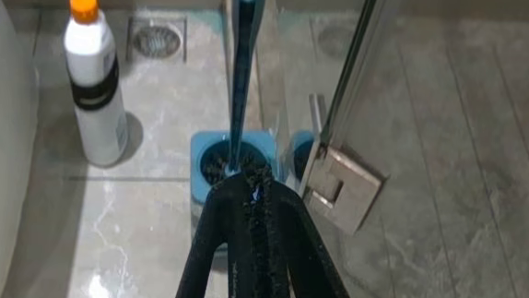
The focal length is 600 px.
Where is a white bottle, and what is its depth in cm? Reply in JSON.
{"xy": [90, 49], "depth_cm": 66.3}
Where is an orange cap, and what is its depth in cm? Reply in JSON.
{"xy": [82, 7], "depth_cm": 64.1}
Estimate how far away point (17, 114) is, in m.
0.79
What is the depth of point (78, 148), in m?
0.84
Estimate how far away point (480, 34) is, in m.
0.34
